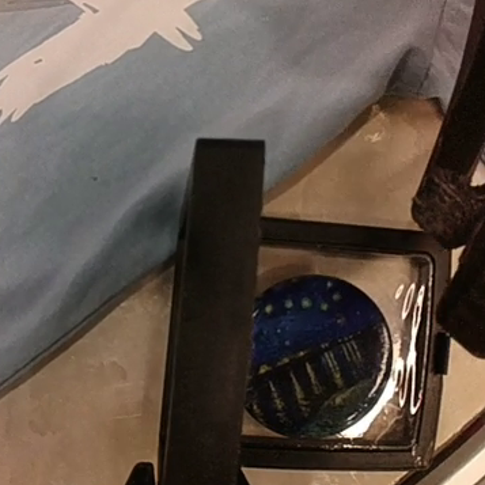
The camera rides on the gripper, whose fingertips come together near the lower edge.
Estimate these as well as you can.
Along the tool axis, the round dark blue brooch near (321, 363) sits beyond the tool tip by 1.2 inches.
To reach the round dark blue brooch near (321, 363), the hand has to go right.
